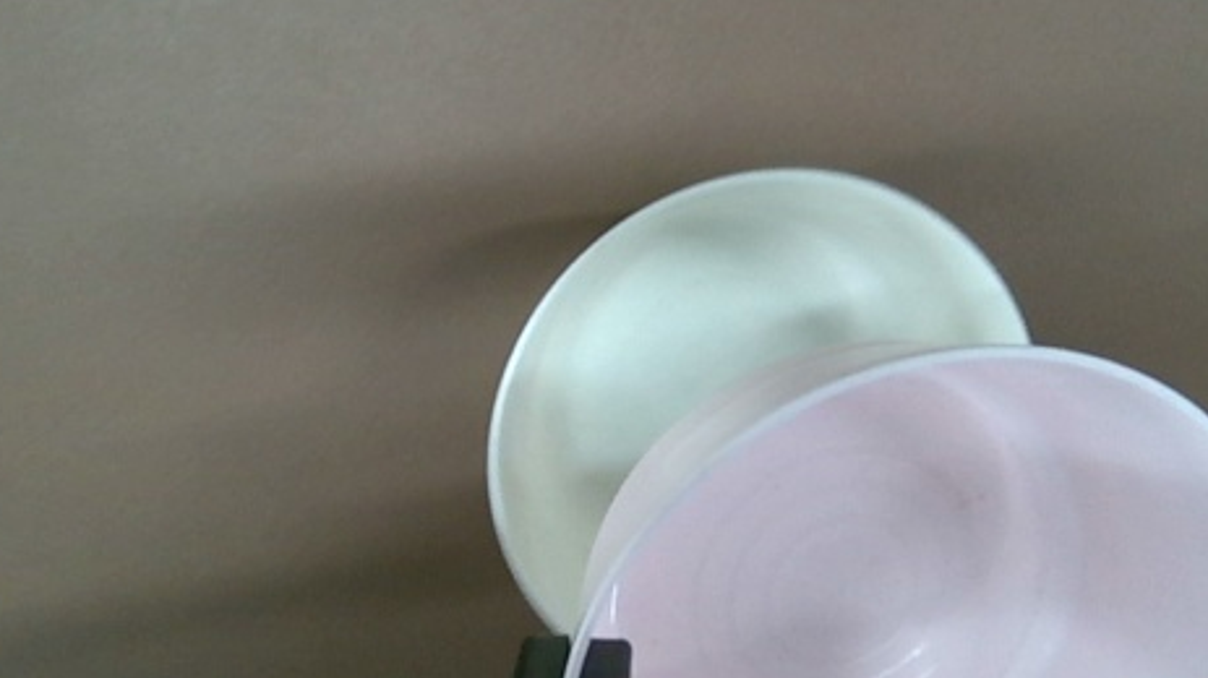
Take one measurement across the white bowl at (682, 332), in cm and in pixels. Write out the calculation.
Physical size ≈ 12.5 cm
Edge pixels: (489, 496), (935, 211)
Size in pixels = √((935 − 489)² + (496 − 211)²) = 529 px
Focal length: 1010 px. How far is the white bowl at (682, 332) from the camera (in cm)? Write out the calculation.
Depth = focal length × physical size ÷ size in pixels = 1010 × 12.5 ÷ 529 = 23.9 cm
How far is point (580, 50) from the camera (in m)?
0.23
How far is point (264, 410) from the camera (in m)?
0.24
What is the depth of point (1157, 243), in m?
0.27
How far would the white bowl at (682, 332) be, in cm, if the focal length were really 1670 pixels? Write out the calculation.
Depth = focal length × physical size ÷ size in pixels = 1670 × 12.5 ÷ 529 = 39.5 cm
